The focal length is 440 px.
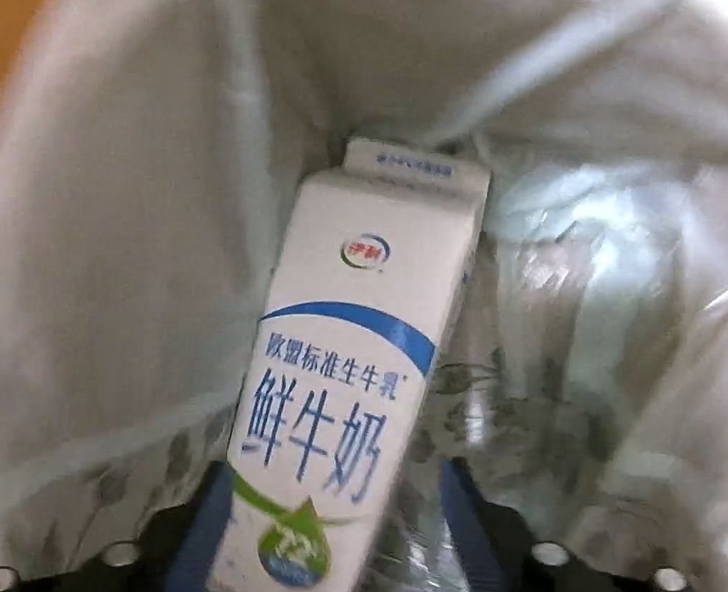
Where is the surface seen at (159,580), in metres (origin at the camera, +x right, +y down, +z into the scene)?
(-0.034, 0.046, 0.055)

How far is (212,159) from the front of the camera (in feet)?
0.328

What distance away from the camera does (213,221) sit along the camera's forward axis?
108 mm

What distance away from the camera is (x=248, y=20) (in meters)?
0.091

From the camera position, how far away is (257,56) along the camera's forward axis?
0.101m

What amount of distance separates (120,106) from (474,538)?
0.112 metres

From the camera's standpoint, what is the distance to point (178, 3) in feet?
0.231

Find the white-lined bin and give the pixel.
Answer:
(89, 236)

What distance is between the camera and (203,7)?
77 mm

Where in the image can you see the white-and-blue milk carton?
[339, 393]

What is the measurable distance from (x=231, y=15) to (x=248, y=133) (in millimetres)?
33

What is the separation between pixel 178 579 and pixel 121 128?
8.7cm

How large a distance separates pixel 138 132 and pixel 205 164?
22 millimetres

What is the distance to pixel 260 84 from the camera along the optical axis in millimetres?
107

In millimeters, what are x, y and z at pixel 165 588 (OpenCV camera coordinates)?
(-32, 47, 54)

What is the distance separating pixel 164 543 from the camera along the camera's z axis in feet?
0.211
